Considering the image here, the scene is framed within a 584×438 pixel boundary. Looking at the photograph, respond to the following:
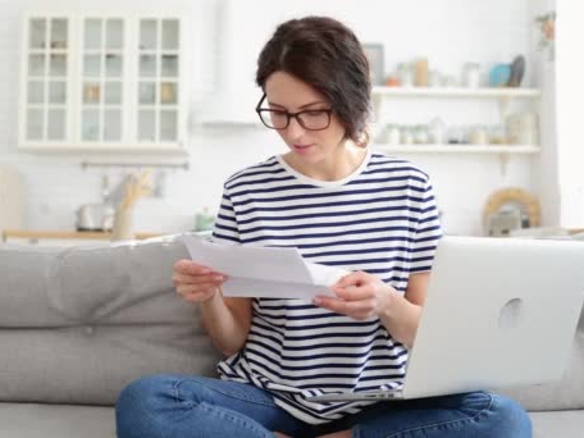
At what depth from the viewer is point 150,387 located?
1.22 m

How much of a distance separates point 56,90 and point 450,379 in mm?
4304

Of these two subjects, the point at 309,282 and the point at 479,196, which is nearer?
the point at 309,282

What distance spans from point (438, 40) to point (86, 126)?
8.20ft

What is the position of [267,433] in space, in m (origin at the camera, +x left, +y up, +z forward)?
(0.04, -0.36, 1.21)

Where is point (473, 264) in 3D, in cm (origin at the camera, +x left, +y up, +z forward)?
(-27, -7, 109)

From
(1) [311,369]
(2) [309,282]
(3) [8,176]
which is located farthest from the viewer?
(3) [8,176]

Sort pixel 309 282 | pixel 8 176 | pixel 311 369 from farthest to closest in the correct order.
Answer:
1. pixel 8 176
2. pixel 311 369
3. pixel 309 282

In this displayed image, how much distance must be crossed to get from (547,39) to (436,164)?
106 cm

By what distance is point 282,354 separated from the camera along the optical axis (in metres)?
1.35

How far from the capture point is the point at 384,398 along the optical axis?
1.12 metres

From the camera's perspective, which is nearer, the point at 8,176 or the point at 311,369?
the point at 311,369

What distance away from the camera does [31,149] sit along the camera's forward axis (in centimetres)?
489

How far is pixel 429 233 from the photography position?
1.41m

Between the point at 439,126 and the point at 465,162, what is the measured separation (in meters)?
0.31

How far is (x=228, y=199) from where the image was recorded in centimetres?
148

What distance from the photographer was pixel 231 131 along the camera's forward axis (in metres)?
5.12

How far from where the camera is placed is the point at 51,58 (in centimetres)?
488

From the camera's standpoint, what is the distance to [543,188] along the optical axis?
16.1 feet

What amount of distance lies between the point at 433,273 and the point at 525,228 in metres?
3.89

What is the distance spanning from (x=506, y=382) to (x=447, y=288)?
26 centimetres

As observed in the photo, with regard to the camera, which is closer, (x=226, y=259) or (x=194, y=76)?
(x=226, y=259)

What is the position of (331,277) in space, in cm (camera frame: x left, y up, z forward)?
(-6, -9, 113)
